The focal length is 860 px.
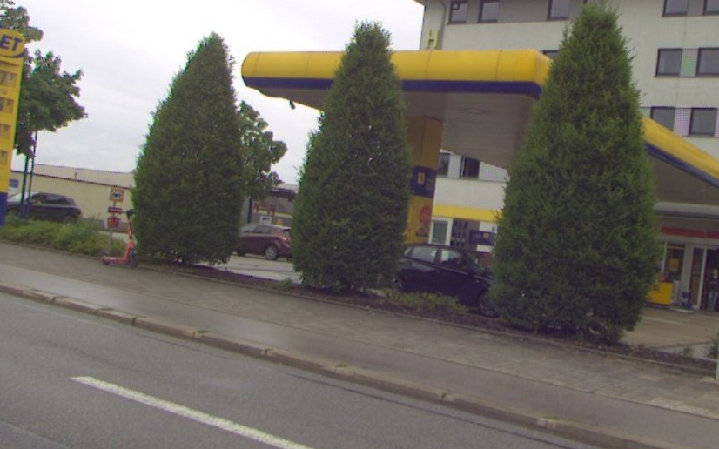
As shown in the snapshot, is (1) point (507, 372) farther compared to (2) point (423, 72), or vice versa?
(2) point (423, 72)

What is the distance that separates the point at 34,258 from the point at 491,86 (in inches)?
423

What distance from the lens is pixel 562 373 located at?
11.3 metres

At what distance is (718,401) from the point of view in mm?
10175

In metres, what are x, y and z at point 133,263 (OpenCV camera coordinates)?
(-4.93, 0.84, 19.34)

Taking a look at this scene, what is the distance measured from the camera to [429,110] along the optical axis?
885 inches

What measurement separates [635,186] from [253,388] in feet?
26.9

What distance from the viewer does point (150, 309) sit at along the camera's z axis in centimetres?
1352

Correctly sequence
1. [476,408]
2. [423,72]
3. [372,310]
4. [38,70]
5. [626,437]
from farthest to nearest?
[38,70] → [423,72] → [372,310] → [476,408] → [626,437]

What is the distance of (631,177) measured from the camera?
14164 mm

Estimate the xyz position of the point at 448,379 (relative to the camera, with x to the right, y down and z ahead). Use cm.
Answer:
(107, 177, 1007)

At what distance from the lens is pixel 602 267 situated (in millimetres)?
13908

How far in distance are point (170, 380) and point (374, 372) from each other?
261 centimetres

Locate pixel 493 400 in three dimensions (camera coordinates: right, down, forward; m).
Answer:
(1.45, 1.82, 9.07)

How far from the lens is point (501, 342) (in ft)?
44.5

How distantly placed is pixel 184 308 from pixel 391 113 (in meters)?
6.02

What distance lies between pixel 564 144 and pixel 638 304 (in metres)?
2.92

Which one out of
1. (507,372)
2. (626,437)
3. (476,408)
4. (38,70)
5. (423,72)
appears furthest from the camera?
(38,70)

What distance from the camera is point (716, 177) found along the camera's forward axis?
95.9 ft

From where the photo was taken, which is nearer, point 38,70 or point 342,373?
point 342,373

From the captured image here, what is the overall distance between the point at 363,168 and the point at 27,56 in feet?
58.3

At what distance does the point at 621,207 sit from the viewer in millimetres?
13975

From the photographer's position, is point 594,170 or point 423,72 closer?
point 594,170
